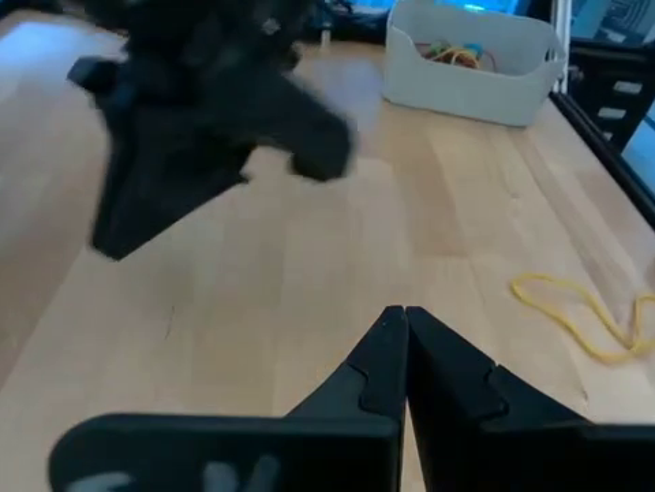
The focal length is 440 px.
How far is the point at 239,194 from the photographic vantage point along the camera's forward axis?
369mm

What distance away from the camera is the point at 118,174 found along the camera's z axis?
0.218m

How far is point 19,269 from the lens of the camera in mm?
293

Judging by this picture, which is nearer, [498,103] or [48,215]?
[48,215]

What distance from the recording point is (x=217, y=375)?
0.822ft

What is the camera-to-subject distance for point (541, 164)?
44.6 centimetres

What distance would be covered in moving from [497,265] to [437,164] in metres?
0.136

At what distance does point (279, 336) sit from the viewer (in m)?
0.272

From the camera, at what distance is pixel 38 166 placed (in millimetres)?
373

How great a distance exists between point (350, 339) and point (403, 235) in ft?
0.359

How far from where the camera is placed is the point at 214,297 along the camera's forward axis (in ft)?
0.951

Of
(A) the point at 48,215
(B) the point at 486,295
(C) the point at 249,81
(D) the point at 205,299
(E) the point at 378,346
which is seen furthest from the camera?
(A) the point at 48,215

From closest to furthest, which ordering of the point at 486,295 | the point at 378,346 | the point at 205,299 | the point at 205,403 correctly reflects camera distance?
the point at 378,346 → the point at 205,403 → the point at 205,299 → the point at 486,295

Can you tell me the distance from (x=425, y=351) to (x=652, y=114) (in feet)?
10.902

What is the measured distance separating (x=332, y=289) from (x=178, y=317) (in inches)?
3.94

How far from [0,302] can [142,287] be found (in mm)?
80

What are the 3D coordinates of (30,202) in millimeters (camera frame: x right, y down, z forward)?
(-222, -32, 341)

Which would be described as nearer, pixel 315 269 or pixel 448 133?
pixel 315 269

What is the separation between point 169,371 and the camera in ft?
0.820

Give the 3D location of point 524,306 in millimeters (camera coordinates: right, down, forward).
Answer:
(139, 43, 304)

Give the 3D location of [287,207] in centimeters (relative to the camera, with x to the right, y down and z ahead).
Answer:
(-3.2, -3.1, 36.2)

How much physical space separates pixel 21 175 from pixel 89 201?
2.61 inches

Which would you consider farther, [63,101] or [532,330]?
[63,101]
